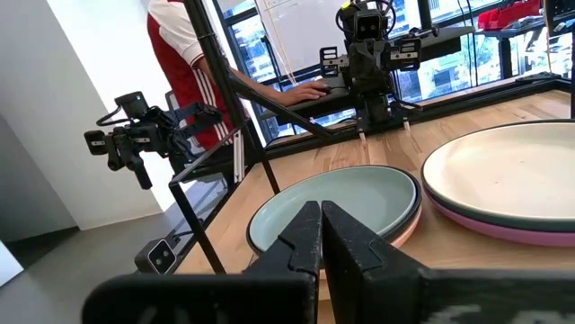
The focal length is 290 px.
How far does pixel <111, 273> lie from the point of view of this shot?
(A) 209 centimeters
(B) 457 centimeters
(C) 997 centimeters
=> A
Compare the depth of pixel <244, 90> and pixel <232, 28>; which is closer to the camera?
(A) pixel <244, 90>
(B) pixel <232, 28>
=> A
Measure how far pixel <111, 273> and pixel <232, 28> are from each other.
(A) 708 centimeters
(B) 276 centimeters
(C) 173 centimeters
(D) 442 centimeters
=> B
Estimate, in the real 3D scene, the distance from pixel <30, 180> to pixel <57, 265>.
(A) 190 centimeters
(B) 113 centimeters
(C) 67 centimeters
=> B
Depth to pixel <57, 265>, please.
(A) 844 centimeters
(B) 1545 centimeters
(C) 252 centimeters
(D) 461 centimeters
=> C
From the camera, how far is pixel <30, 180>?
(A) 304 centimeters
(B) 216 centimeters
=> A
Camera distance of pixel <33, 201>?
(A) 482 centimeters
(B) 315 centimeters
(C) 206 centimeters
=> B
